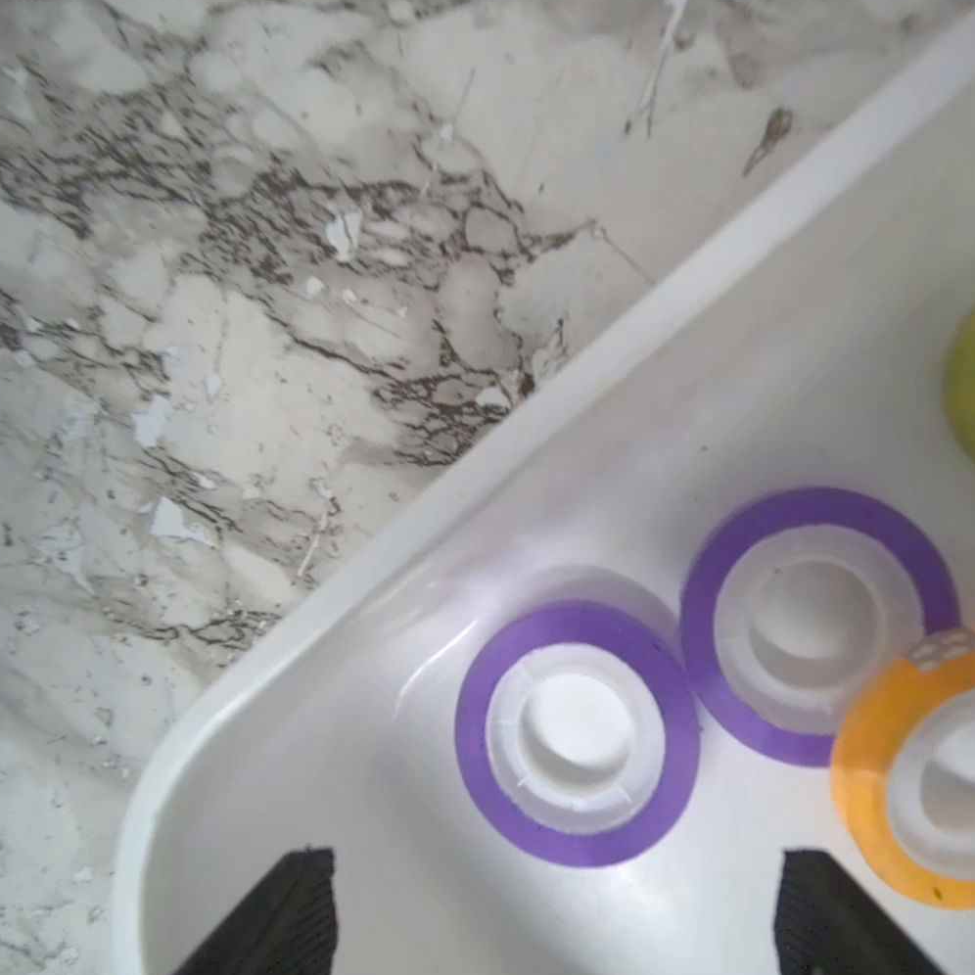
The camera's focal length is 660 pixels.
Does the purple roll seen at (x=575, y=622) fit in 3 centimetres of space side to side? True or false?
False.
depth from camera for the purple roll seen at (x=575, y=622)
~14.1 centimetres.
